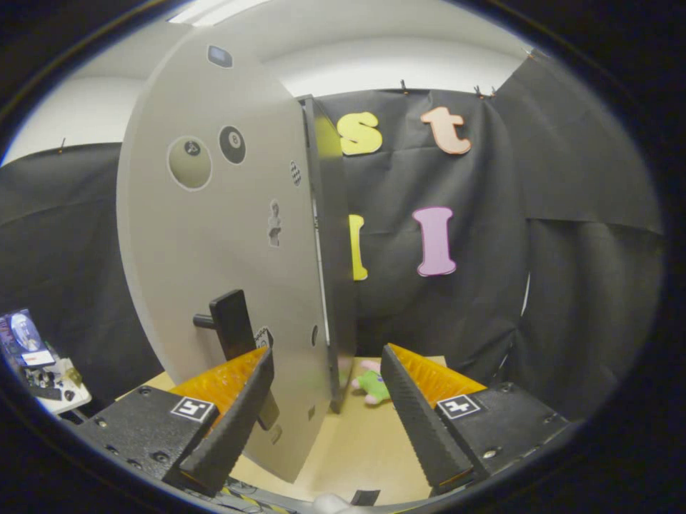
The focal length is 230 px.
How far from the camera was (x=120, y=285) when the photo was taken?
831 mm

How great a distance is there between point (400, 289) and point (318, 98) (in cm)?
108.7

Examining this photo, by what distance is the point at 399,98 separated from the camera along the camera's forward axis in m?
0.799

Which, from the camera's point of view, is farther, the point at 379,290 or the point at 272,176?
the point at 379,290

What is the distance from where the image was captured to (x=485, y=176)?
0.798 metres

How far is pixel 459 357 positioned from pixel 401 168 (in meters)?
1.029

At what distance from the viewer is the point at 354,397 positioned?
0.635m

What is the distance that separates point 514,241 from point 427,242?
414 millimetres

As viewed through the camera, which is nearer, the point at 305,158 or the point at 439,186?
the point at 305,158

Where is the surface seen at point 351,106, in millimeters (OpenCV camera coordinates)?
(60, -782, 846)

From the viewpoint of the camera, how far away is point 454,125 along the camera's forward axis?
77.6 centimetres

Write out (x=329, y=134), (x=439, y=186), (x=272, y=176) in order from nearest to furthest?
(x=272, y=176) < (x=329, y=134) < (x=439, y=186)

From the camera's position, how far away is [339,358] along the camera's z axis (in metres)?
0.519

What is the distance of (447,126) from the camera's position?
78.4 centimetres

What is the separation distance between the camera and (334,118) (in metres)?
0.873

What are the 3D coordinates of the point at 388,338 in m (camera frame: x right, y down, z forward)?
(0.216, 0.428, 1.007)

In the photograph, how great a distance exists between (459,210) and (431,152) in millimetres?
296
